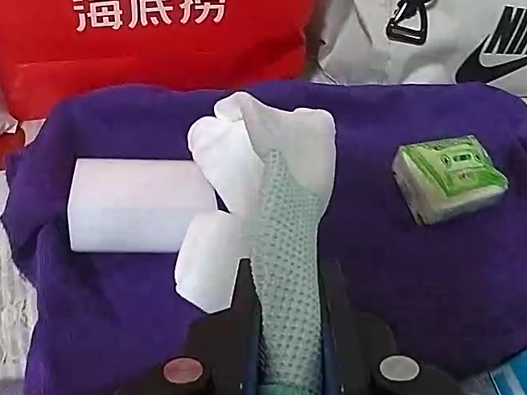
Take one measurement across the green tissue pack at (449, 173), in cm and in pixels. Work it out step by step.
True span ≈ 5.4 cm
Opposite edges: (438, 139), (462, 214)
Span in the image = √((462 - 438)² + (214 - 139)²) = 79 px
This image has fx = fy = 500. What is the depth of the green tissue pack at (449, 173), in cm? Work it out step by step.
Depth = focal length × true span / span in the image = 500 × 5.4 / 79 = 34.2 cm
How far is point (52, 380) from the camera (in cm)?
18.5
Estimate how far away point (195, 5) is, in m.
0.295
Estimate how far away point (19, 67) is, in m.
0.295
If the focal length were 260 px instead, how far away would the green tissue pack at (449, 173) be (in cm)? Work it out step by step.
Depth = focal length × true span / span in the image = 260 × 5.4 / 79 = 17.8 cm
